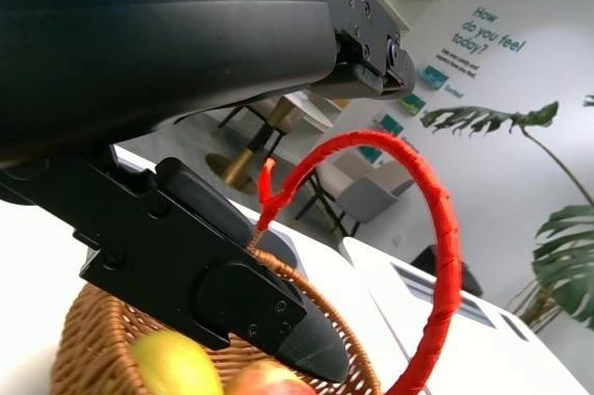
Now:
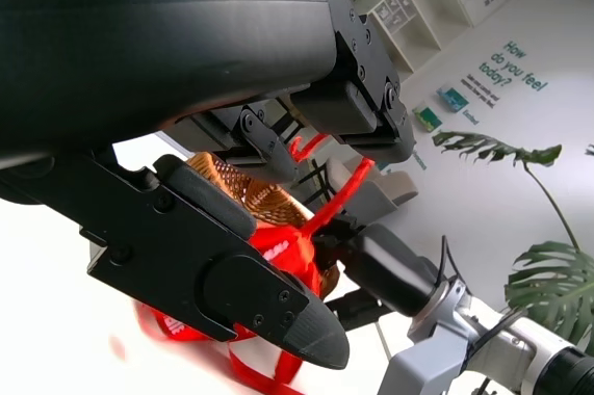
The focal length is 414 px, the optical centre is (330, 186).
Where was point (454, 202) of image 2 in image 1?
[454, 181]
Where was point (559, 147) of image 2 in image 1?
[555, 103]
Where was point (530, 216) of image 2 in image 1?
[535, 181]
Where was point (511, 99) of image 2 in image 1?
[491, 65]
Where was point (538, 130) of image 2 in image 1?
[525, 91]
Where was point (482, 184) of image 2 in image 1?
[479, 158]
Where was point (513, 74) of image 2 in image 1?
[488, 39]
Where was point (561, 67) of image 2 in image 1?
[536, 22]
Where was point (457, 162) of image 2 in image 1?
[451, 140]
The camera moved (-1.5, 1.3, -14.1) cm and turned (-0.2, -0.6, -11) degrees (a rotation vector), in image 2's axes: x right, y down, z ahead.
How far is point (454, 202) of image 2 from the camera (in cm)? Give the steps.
In image 1: (454, 181)
Lens distortion: small
With the camera's turn undone = (454, 181) rotated by (0.2, 0.6, 11) degrees = (458, 204)
Parallax in x = 458 - 454 = 4 px, too small to triangulate
Depth by eye ~ 320.3 cm
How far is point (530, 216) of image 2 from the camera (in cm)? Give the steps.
In image 1: (535, 181)
Lens distortion: small
With the camera's turn undone = (535, 181) rotated by (0.2, 0.6, 11) degrees = (538, 219)
Parallax in x = 538 - 530 = 8 px, too small to triangulate
Depth by eye ~ 279.5 cm
